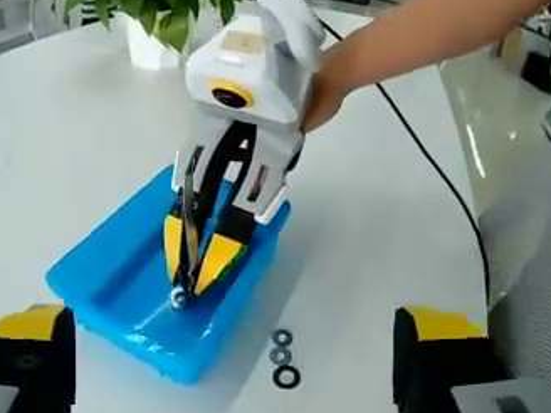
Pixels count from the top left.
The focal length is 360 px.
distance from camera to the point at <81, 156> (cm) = 40.4
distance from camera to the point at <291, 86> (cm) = 20.1
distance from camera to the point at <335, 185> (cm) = 41.4
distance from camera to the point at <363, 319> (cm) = 27.5
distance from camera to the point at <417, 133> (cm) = 54.8
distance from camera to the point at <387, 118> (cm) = 58.1
